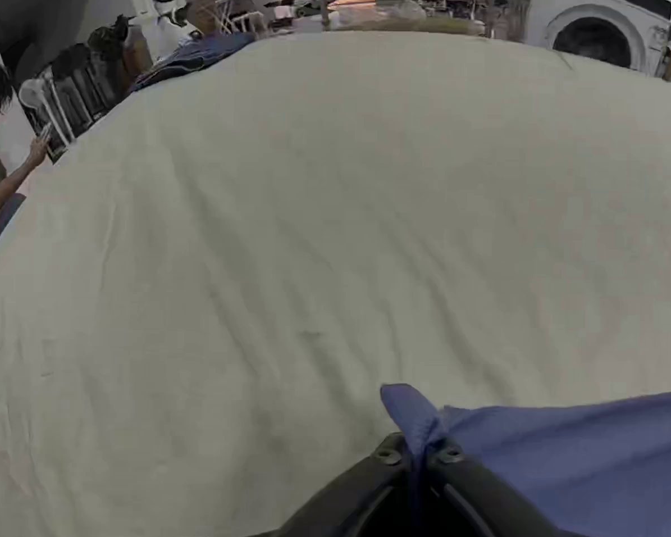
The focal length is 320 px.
**How much deeper does pixel <609, 95> sit in the image than pixel <404, 387>?
a) 1929mm
b) 894mm
c) 192mm
d) 414mm**
c)

**Can you tell how far pixel <329, 451> is from the camera?
a) 138mm
b) 74mm**
a)

**What is the distance between the camera and pixel <234, 171>?
a) 28mm
b) 62mm
c) 292mm
d) 134mm**
c)

**Please tell me the depth of pixel <588, 491> as seen from the camera.
a) 44mm
b) 72mm**
b)

